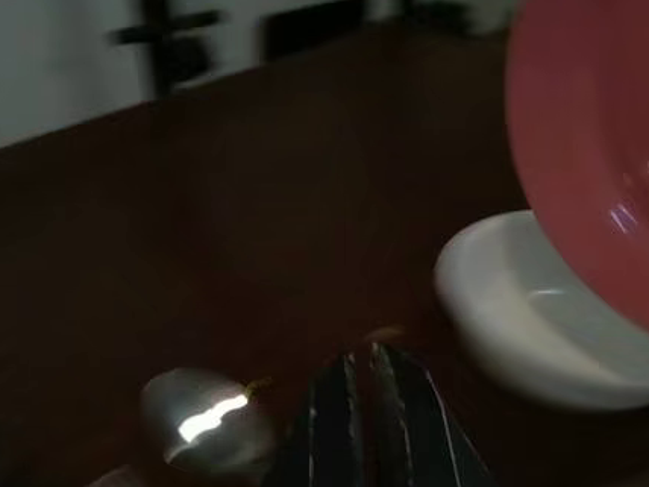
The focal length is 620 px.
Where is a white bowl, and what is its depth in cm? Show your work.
Location: (542, 333)
Endpoints: (449, 243), (648, 403)
Size in pixels = sqrt((648 - 449)^2 + (403 - 243)^2) = 255 px
Actual size ≈ 12.6 cm
Depth = focal length * actual size / size in pixels = 620 * 12.6 / 255 = 30.6 cm
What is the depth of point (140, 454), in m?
0.27
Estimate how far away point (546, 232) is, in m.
0.27
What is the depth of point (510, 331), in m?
0.31
